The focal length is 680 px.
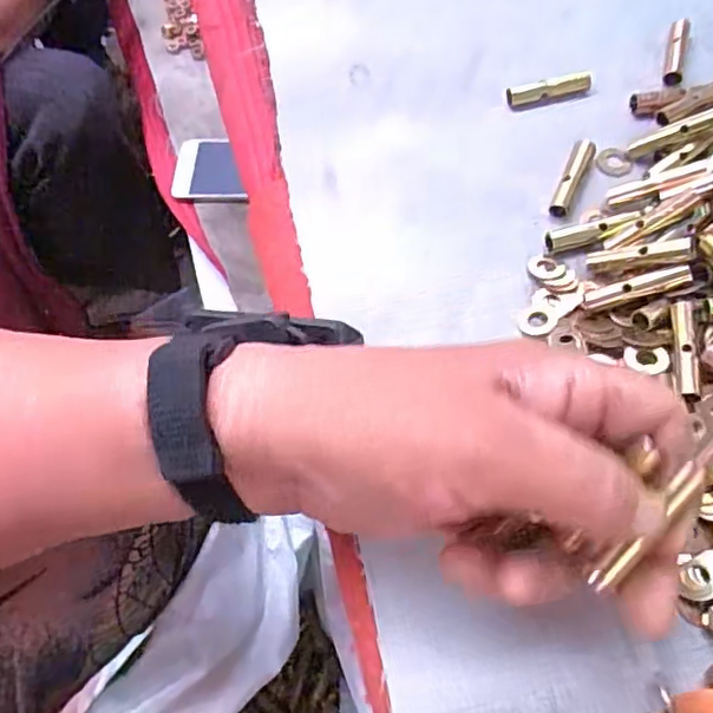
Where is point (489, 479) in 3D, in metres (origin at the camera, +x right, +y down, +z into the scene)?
(0.034, 0.032, 0.176)

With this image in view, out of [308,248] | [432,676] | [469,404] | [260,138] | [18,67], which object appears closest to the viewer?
[469,404]

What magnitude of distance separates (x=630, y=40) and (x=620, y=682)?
0.333m

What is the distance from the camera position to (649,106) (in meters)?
0.344

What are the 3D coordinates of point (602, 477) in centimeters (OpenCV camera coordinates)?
(6.4, 3.2, 17.8)

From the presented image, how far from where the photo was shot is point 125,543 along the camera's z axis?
1.047 ft

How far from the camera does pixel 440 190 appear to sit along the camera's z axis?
32.7cm

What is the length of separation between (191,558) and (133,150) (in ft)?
1.517

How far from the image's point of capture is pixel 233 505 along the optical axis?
231mm

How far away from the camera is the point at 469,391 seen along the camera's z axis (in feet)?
0.607

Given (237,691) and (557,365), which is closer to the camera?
(557,365)

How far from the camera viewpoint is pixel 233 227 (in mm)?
616

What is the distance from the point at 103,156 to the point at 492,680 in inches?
25.01

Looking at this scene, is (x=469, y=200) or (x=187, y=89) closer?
(x=469, y=200)

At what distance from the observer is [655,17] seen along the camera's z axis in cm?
39.2

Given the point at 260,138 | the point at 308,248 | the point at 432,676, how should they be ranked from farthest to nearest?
the point at 260,138 → the point at 308,248 → the point at 432,676

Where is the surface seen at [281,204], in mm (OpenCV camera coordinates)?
(-37, -75, 336)

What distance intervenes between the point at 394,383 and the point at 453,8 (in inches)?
11.52

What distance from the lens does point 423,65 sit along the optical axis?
368 mm

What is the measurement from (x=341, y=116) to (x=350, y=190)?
0.157 feet

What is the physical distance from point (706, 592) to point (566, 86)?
0.254 metres

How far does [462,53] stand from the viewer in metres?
0.374
